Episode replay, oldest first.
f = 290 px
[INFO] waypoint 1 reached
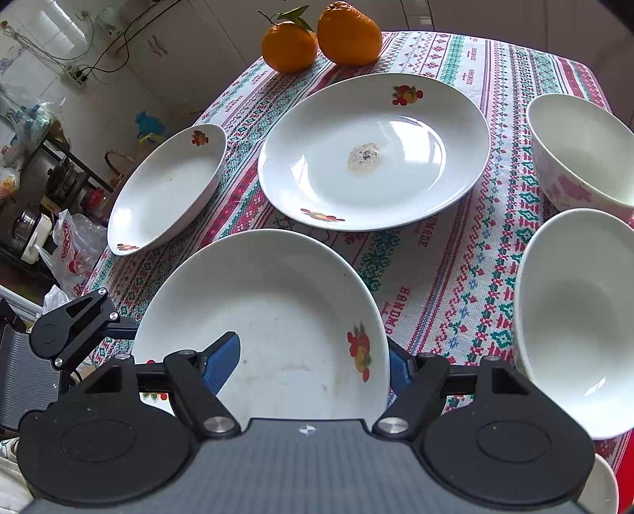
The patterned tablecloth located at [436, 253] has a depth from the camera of 17.7 cm.
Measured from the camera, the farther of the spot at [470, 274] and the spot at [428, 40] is the spot at [428, 40].
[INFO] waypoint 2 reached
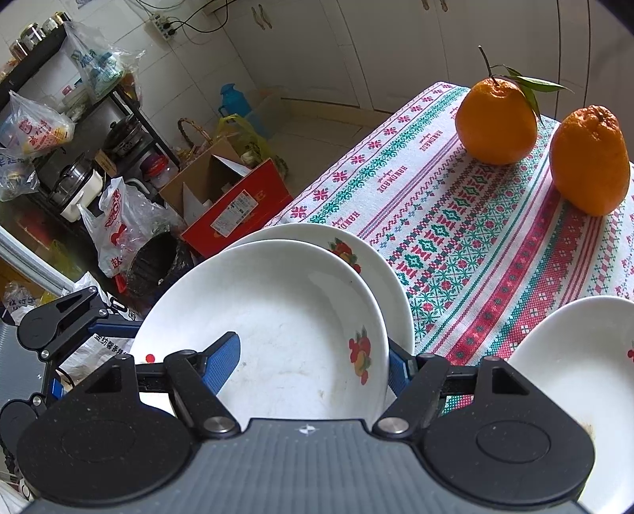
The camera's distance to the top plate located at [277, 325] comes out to 17.1 cm.
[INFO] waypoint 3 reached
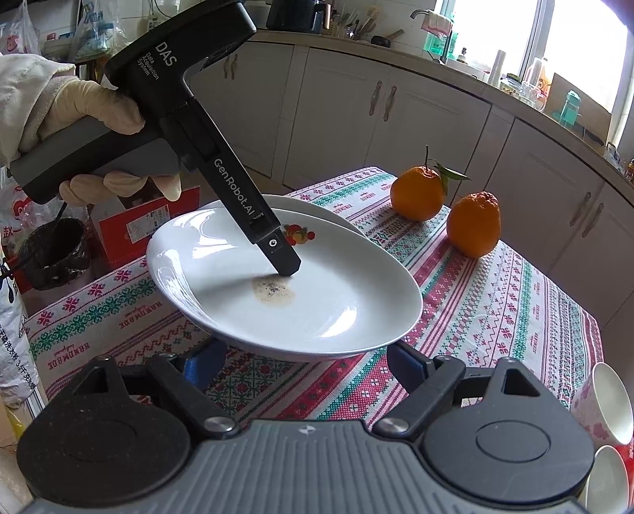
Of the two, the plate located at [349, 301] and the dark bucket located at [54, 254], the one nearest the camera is the plate.
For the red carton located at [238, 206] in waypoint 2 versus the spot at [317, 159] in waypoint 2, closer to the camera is the red carton located at [238, 206] in waypoint 2.
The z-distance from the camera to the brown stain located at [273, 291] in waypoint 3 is 17.8 cm.
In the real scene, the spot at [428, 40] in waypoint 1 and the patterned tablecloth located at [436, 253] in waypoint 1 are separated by 35.0 cm, point to point.
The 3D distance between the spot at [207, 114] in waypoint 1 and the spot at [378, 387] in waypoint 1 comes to 45.1 cm.
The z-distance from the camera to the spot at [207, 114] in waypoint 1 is 39.9 cm.
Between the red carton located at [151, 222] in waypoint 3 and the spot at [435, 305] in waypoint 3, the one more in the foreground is the spot at [435, 305] in waypoint 3.
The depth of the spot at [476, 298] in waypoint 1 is 15.5 cm.
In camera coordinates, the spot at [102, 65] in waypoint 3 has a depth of 74.3 cm.
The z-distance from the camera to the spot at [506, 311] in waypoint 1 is 14.4 cm.
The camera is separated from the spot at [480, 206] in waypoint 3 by 33.4 cm.
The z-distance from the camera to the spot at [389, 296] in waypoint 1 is 17.7 cm.
